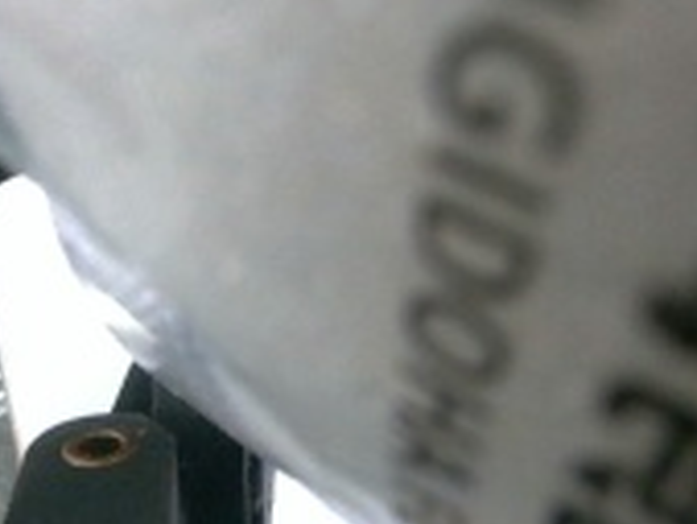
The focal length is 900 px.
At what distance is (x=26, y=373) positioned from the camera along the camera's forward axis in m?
0.309

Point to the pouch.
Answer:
(604,138)

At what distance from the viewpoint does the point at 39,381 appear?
0.305m

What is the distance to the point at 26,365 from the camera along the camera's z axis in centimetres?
31.2

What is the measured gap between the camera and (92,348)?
12.12 inches
